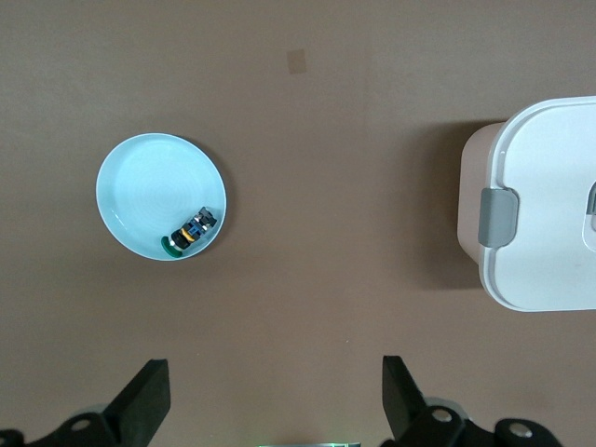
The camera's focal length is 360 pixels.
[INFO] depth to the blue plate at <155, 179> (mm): 521
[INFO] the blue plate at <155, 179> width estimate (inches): 7.3
